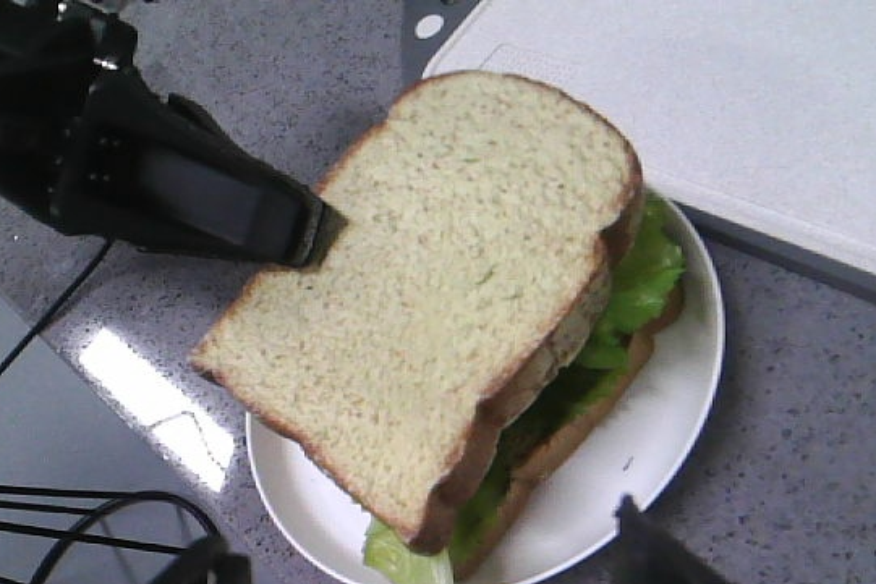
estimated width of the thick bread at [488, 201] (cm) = 13.4
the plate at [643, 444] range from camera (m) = 0.262
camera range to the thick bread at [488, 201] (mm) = 244
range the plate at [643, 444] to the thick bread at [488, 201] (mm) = 94
